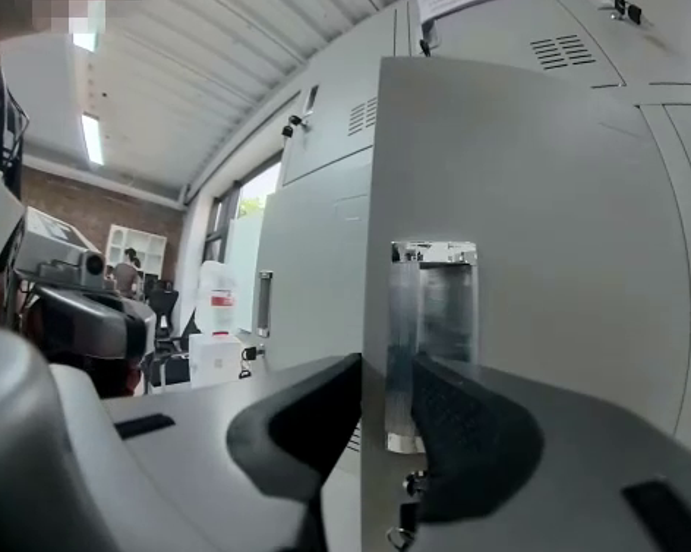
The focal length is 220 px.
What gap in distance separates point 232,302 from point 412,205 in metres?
1.513

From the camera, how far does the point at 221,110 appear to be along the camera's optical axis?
6.074ft

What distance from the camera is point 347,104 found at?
32.7 centimetres

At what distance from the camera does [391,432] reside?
111mm

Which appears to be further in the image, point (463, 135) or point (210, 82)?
point (210, 82)

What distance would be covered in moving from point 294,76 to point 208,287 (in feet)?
5.384

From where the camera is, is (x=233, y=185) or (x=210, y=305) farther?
(x=233, y=185)

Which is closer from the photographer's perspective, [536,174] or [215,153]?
[536,174]

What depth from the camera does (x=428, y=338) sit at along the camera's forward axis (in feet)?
0.365

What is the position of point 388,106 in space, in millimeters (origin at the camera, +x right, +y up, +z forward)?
(24, 108, 114)

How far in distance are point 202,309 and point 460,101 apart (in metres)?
1.604

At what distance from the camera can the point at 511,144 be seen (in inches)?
3.78

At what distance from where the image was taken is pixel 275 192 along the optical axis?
0.412m

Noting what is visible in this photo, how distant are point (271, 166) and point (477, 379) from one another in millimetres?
2638

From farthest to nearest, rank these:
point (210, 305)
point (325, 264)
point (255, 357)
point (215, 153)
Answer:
point (215, 153)
point (210, 305)
point (255, 357)
point (325, 264)

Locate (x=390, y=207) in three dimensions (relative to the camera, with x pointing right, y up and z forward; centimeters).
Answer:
(2.4, 3.8, 11.6)

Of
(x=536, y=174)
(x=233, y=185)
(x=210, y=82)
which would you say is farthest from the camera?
(x=233, y=185)

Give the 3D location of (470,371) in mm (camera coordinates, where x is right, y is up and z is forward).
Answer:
(49, -41, 79)

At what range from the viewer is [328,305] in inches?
11.42

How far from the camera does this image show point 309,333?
307 millimetres

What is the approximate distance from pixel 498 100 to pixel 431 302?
5.64 inches

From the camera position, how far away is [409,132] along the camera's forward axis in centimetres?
11.3

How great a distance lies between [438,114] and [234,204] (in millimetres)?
3171
